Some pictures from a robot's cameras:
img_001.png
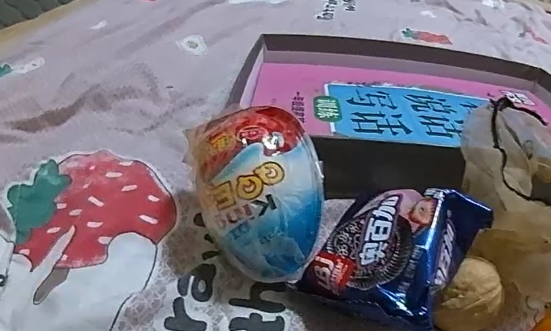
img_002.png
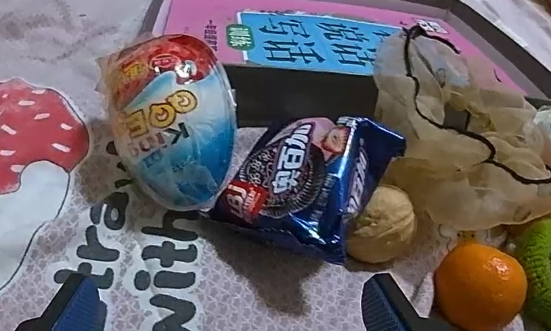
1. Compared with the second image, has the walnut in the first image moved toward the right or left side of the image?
right
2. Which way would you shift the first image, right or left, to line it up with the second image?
left
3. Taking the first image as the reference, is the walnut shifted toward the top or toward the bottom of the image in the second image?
toward the top
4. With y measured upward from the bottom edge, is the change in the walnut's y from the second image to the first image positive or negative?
negative
